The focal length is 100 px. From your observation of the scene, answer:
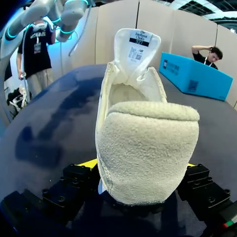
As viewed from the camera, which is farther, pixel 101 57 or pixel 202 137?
pixel 101 57

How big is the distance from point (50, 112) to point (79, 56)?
186.2 cm

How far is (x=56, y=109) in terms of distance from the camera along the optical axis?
0.262 m

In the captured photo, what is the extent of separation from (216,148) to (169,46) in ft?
5.956

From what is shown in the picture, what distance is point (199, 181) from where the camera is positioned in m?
0.049

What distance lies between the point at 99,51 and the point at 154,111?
1992 mm

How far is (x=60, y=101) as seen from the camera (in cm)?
29.6

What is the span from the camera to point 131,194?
0.198 ft

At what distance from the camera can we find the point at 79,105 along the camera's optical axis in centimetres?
26.9

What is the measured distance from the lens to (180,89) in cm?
35.3

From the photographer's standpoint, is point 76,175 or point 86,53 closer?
point 76,175

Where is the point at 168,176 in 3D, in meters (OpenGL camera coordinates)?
(0.031, -0.038, -0.054)

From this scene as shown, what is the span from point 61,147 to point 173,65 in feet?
1.728

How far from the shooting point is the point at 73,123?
21.2 cm

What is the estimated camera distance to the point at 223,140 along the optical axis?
0.482 feet

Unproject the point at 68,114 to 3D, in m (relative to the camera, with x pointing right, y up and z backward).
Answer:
(-0.124, 0.010, -0.237)

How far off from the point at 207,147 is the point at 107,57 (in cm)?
187.0

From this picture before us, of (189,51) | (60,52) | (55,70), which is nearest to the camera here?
(189,51)

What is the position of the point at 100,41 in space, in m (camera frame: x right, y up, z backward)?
(-0.386, 1.347, -1.462)

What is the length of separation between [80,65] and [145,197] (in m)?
2.131

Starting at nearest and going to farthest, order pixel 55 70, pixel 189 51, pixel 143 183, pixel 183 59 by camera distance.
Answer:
pixel 143 183, pixel 183 59, pixel 189 51, pixel 55 70

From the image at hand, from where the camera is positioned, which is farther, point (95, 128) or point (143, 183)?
point (95, 128)

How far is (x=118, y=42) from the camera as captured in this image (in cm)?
13.5
